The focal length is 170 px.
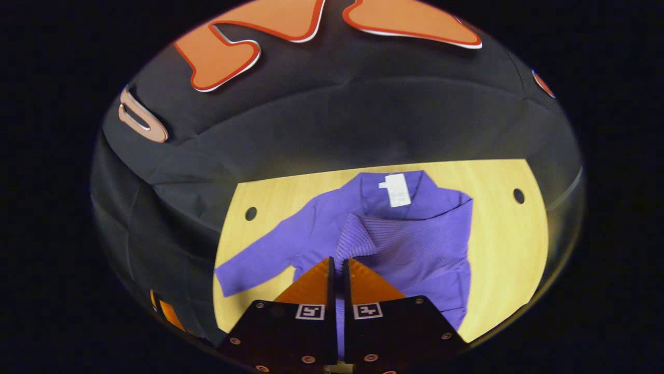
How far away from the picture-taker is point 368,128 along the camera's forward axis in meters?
0.26

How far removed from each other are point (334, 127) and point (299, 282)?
247mm

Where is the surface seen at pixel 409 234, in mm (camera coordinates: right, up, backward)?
(162, -102, -313)

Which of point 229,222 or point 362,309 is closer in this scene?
point 362,309

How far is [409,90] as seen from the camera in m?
0.16

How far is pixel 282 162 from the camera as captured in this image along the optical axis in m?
0.40

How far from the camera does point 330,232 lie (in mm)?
373

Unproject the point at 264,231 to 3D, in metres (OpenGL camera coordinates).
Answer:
(-0.197, -0.133, -0.439)

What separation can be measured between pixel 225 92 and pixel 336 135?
204 mm

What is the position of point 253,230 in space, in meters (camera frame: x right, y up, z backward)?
(-0.243, -0.136, -0.453)

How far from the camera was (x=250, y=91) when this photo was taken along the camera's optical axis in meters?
0.15

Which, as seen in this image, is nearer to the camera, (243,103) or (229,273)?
(243,103)

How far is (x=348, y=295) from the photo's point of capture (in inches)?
3.22

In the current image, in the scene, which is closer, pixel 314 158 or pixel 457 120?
pixel 457 120

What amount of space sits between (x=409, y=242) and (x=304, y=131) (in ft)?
1.04

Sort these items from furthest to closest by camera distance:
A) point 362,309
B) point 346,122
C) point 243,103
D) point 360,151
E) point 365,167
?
1. point 365,167
2. point 360,151
3. point 346,122
4. point 243,103
5. point 362,309

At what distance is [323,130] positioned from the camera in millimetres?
261

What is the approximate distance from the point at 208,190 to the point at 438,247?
2.487 ft

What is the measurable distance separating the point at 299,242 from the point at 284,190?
7.56 inches

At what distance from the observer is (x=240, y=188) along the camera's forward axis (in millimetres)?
559

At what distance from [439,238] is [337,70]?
38.0 centimetres

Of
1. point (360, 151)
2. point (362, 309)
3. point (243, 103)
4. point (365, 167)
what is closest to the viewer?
point (362, 309)

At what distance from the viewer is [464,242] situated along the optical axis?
259 millimetres
